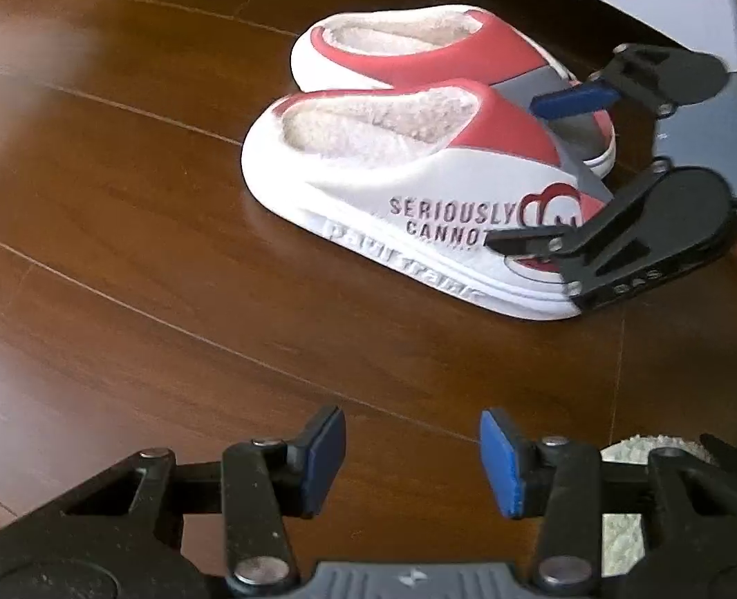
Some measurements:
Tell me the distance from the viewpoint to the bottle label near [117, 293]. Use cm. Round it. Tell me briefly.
No bottle label in view, so I can't say.
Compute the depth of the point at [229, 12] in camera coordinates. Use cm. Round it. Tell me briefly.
It's roughly 41 centimetres from the lens.
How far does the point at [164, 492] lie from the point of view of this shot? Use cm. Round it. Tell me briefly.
The point at [164, 492] sits about 8 centimetres away.
